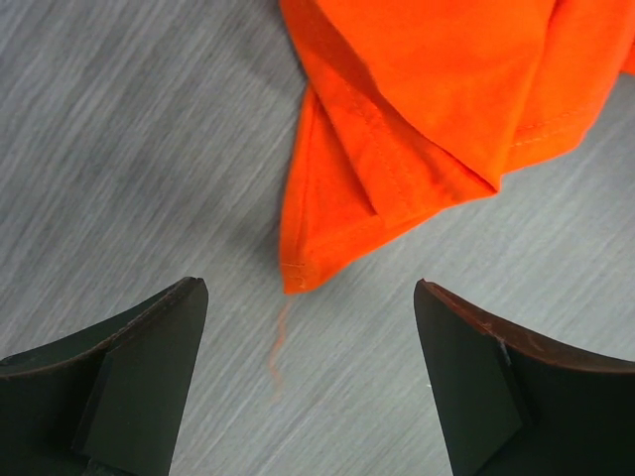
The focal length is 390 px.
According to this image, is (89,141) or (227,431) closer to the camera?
(89,141)

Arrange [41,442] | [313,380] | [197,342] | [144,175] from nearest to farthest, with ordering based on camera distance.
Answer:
[41,442] < [197,342] < [144,175] < [313,380]

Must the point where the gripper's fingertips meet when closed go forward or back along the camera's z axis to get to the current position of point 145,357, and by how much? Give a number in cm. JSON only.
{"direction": "back", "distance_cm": 5.4}

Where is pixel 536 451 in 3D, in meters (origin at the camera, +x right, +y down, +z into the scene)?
(0.040, 0.039, 0.071)

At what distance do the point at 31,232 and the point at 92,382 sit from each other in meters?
0.12

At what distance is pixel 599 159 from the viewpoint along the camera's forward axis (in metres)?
0.20

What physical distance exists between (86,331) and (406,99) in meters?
0.12

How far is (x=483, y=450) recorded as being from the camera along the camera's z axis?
8.9cm

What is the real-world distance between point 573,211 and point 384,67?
0.15m

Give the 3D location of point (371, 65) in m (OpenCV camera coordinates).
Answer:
(0.017, -0.056, 0.124)

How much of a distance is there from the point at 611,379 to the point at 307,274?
132 mm

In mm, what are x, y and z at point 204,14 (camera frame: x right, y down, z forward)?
(-44, -88, 151)

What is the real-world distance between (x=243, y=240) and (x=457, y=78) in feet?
0.36

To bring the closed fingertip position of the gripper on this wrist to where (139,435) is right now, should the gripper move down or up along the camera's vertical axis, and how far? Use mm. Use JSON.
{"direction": "down", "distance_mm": 29}

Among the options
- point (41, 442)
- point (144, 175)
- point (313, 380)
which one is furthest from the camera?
point (313, 380)

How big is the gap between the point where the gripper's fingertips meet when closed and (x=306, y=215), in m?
0.04

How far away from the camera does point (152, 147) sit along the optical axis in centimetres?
16.2

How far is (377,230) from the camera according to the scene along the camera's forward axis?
0.584 feet

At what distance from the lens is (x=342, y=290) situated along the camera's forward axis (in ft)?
0.66

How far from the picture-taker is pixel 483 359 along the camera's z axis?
8.9 centimetres

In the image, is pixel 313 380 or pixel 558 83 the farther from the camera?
pixel 313 380

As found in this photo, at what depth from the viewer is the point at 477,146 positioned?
141mm

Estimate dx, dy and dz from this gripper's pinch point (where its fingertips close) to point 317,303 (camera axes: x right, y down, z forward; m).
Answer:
(0.003, 0.014, 0.051)

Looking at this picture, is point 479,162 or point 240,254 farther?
point 240,254

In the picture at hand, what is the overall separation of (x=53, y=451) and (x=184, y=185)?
0.12 m

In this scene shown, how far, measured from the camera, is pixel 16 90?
0.15m

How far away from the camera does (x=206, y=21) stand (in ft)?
0.50
